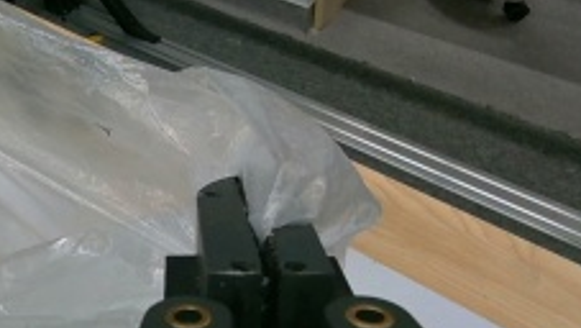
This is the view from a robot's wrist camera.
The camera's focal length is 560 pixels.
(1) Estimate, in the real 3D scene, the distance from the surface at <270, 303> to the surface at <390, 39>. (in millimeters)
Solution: About 1614 mm, straight-line.
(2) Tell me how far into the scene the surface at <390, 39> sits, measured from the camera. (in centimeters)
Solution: That's 163.1 cm.
